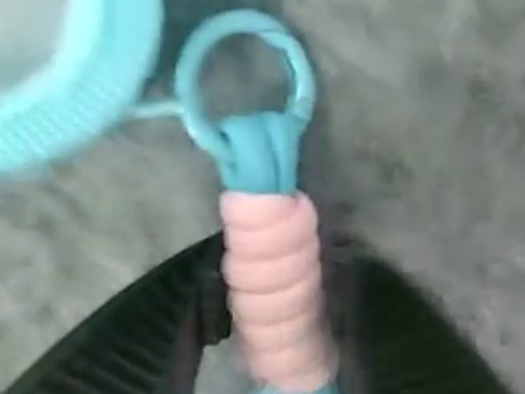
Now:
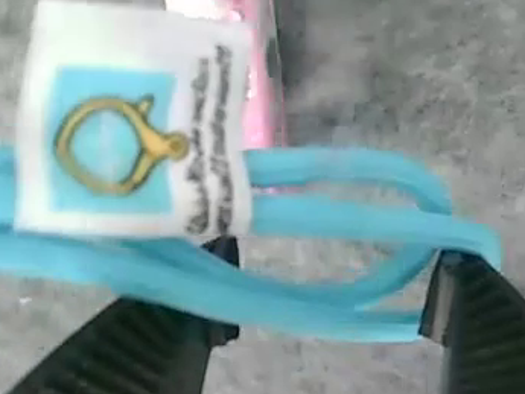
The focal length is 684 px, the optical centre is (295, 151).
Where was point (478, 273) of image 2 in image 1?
on the gripper
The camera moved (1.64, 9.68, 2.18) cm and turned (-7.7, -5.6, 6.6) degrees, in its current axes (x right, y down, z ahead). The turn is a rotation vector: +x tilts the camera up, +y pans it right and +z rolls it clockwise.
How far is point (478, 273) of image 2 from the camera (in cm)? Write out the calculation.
In image 1: it moves with the camera, so can't triangulate
Estimated depth ~ 12.4 cm
